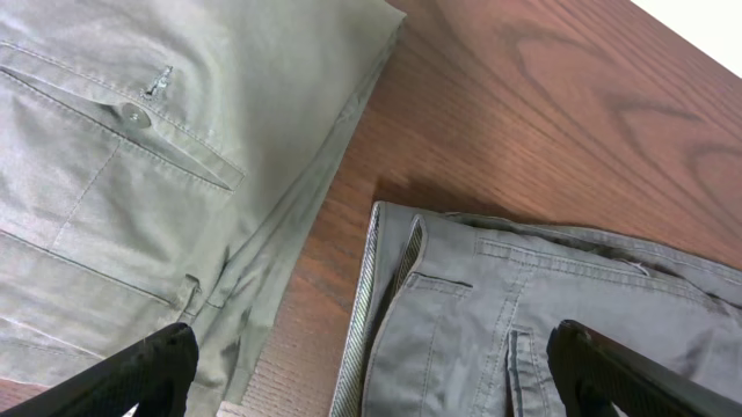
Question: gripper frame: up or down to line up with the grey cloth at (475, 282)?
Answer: down

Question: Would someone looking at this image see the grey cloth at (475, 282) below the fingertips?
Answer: no

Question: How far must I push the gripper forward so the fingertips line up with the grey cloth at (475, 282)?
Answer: approximately 13.8 centimeters

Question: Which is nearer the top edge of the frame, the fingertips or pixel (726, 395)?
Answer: the fingertips

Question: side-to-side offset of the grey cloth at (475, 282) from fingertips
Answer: 6.9 centimeters right

